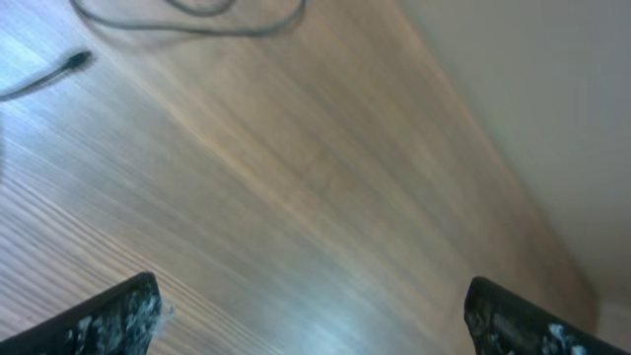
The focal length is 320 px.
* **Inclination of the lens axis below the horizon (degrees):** 59
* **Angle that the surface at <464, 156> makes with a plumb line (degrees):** 90
